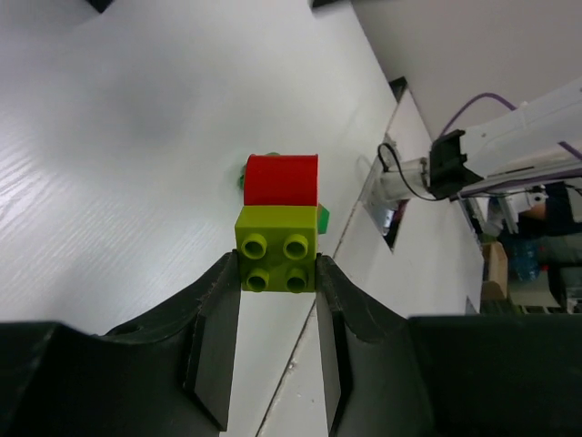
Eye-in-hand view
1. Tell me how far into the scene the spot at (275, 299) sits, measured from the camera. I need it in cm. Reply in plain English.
The depth of the spot at (275, 299) is 40.8 cm.
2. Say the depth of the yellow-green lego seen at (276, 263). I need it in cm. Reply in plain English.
The yellow-green lego seen at (276, 263) has a depth from the camera of 14.3 cm.
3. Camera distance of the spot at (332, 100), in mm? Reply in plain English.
The spot at (332, 100) lies at roughly 574 mm from the camera.
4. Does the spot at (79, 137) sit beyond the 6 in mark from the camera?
yes
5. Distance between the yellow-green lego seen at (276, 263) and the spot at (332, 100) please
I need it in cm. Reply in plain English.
The 3D distance between the yellow-green lego seen at (276, 263) and the spot at (332, 100) comes to 48.4 cm.
